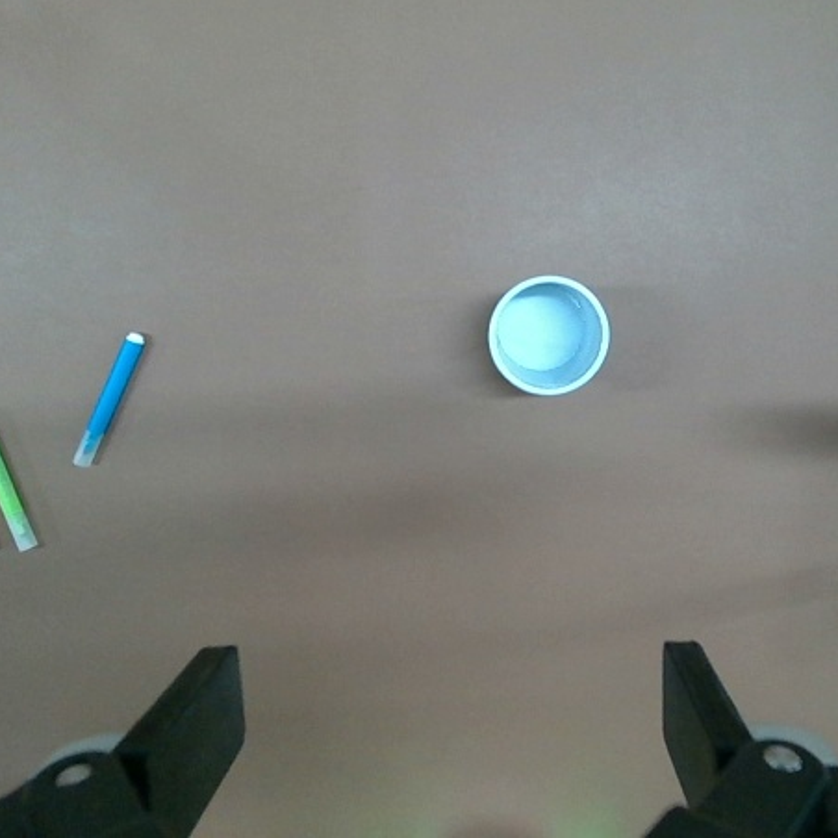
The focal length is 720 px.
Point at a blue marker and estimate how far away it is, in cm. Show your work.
Position in the image: (110, 397)
Edges: (81, 466), (139, 333)
Size in pixels = √((139 - 81)² + (466 - 333)²) = 145 px
Real size ≈ 13.6 cm
Distance = focal length · real size / size in pixels = 720 · 13.6 / 145 = 67.5 cm
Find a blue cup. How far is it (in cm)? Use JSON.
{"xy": [549, 336], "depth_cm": 62.9}
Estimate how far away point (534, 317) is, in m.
0.625
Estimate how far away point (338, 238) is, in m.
0.625
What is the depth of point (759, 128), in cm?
60.8
